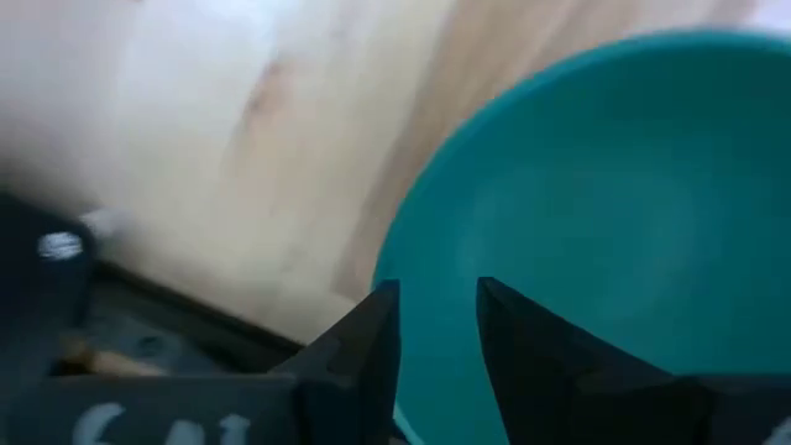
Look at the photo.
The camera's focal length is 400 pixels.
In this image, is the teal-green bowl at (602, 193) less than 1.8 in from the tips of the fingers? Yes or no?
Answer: no
